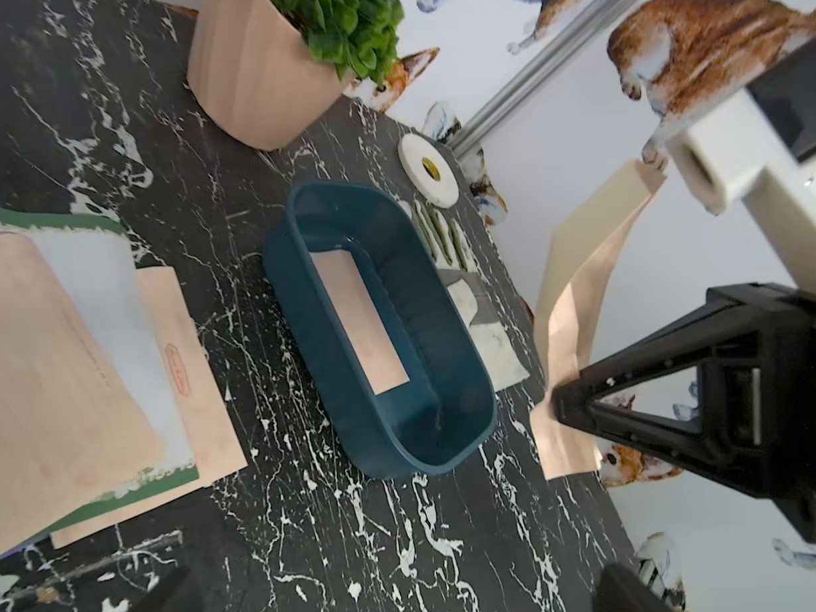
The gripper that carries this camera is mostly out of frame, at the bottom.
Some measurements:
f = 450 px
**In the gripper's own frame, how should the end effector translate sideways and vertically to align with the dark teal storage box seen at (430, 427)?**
Move 2.8 cm right and 17.6 cm down.

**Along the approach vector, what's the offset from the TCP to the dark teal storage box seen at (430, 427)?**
I'd say 28.1 cm.

